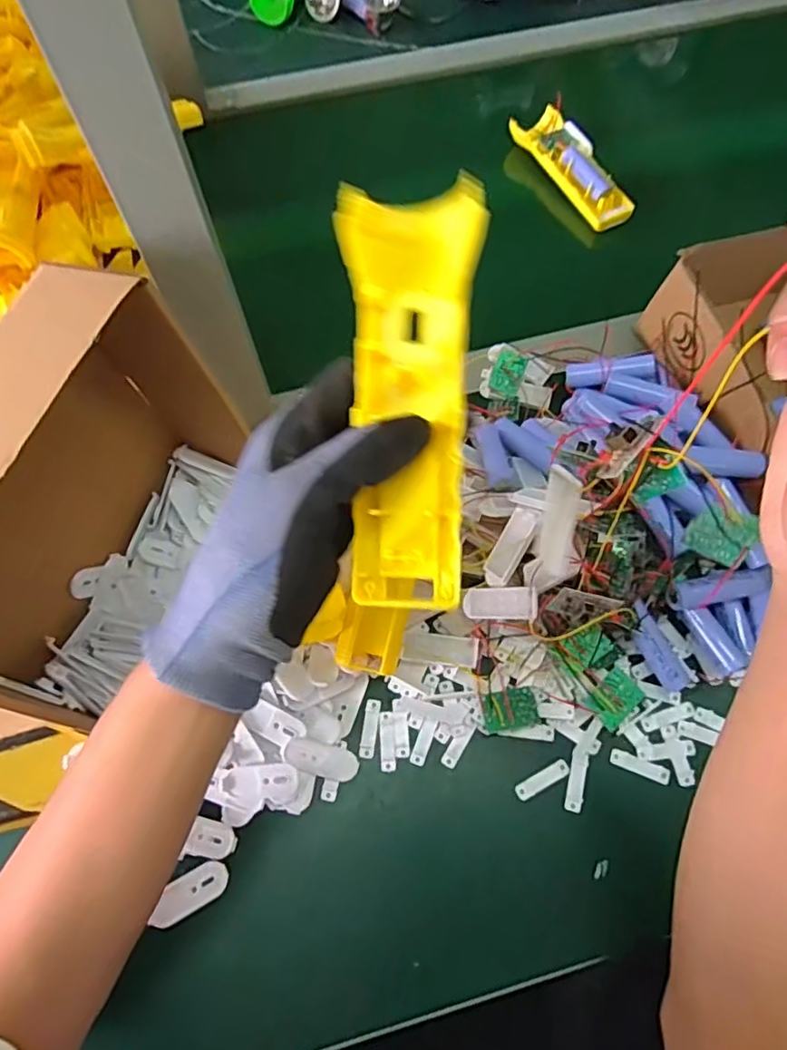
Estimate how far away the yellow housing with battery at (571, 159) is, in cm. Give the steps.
Edges: (510, 118), (611, 229)
True span ~ 15.0 cm
Span in pixels = sqrt((611 - 510)**2 + (229 - 118)**2) = 150 px
Focal length ~ 610 px
Distance = focal length * true span / span in pixels = 610 * 15.0 / 150 = 61.0 cm
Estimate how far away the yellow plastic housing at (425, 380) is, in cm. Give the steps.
Edges: (409, 205), (430, 611)
True span ~ 16.2 cm
Span in pixels = sqrt((430 - 409)**2 + (611 - 205)**2) = 407 px
Distance = focal length * true span / span in pixels = 610 * 16.2 / 407 = 24.3 cm
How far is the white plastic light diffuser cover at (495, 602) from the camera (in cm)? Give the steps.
Edges: (462, 604), (537, 604)
True span ~ 4.9 cm
Span in pixels = 537 - 462 = 75 px
Distance = focal length * true span / span in pixels = 610 * 4.9 / 75 = 39.9 cm
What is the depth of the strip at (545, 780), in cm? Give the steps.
Edges: (516, 796), (568, 765)
True span ~ 3.9 cm
Span in pixels = sqrt((568 - 516)**2 + (796 - 765)**2) = 61 px
Distance = focal length * true span / span in pixels = 610 * 3.9 / 61 = 39.0 cm
